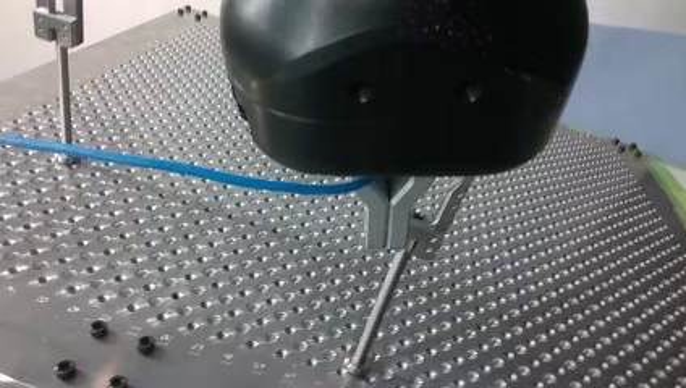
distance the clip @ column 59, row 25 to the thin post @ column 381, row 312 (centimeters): 30.3
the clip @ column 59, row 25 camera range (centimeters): 35.2
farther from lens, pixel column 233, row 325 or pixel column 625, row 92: pixel column 625, row 92
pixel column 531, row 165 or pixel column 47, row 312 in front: pixel column 47, row 312
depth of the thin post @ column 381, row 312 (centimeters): 29.7
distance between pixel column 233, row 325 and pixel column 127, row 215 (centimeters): 13.5
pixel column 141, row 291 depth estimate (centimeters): 33.0
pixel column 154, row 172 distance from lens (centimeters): 44.3
